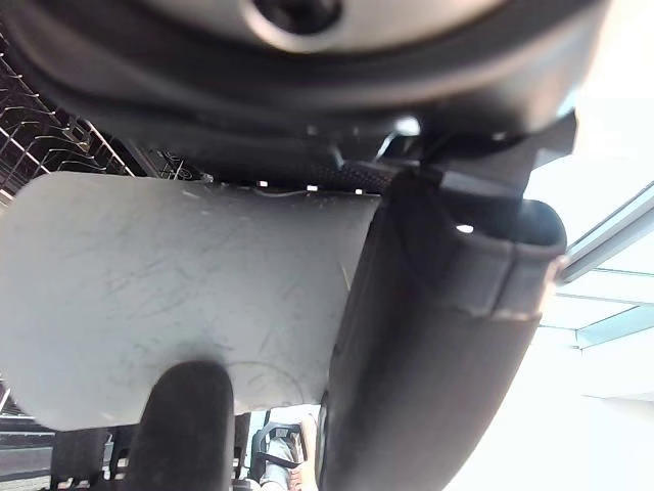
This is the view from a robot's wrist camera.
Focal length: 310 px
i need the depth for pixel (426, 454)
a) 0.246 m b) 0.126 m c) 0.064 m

c

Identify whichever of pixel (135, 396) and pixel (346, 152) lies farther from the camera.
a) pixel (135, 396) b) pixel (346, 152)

a

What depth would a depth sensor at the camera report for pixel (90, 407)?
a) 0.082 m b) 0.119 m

a

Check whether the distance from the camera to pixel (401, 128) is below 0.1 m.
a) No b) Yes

b

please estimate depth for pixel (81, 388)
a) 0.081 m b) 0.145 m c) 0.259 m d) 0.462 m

a

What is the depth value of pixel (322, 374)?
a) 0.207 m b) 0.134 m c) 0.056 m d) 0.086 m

d

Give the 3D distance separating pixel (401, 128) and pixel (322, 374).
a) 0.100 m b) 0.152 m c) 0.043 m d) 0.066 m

d

